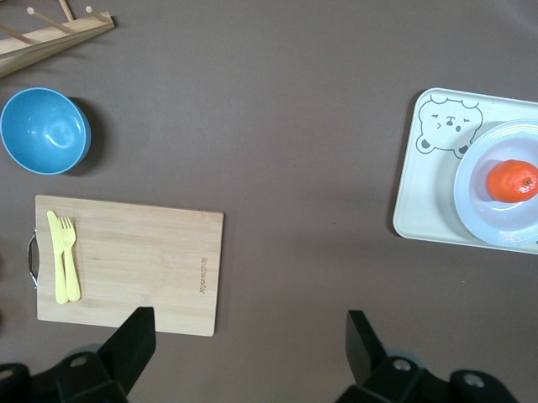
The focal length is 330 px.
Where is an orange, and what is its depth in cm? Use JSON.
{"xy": [513, 181], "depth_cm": 52.6}
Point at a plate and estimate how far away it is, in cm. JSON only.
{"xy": [483, 211], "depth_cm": 59.1}
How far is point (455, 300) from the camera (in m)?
0.619
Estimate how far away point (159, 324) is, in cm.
60.7
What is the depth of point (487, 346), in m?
0.635
